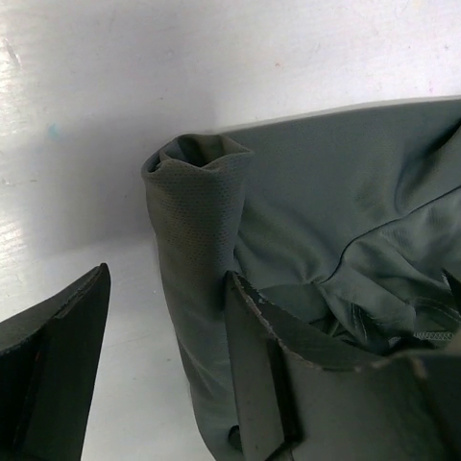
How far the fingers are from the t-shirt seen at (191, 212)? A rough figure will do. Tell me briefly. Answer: Approximately 3 centimeters.
